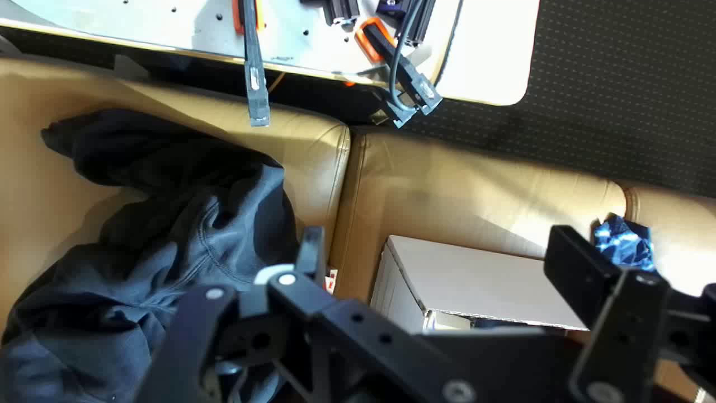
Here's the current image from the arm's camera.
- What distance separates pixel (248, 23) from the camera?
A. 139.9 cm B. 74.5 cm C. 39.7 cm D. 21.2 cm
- C. 39.7 cm
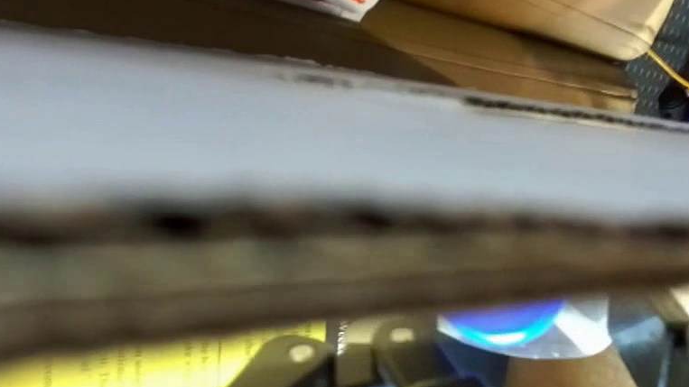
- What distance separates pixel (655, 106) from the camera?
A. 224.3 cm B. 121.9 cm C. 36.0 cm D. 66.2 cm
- B. 121.9 cm
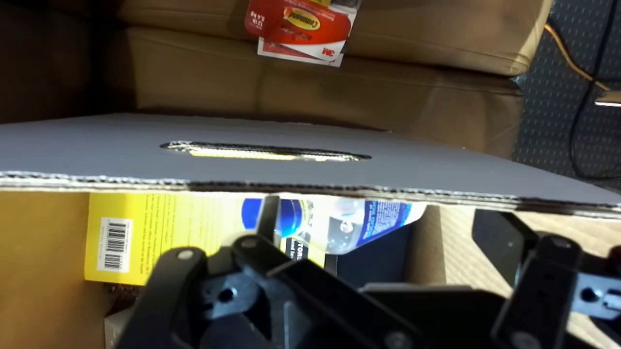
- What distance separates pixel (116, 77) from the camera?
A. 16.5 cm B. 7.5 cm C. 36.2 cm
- C. 36.2 cm
